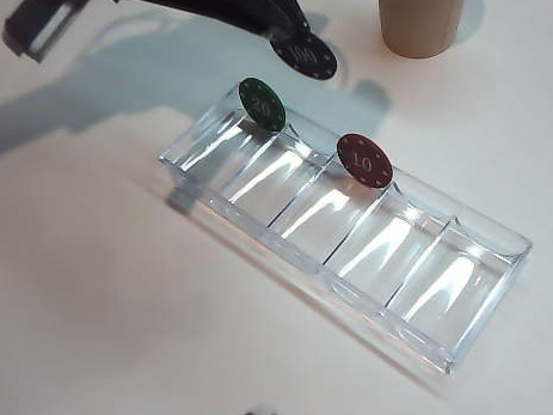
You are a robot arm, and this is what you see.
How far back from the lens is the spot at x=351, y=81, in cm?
Roughly 37.6 cm.
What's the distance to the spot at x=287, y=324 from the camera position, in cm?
Roughly 29.2 cm.
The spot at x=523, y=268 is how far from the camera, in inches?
Roughly 11.2 in.
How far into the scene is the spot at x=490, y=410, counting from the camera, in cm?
Roughly 25.2 cm.
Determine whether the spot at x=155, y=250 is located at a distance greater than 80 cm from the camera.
No.
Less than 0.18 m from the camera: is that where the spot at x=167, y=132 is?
No.
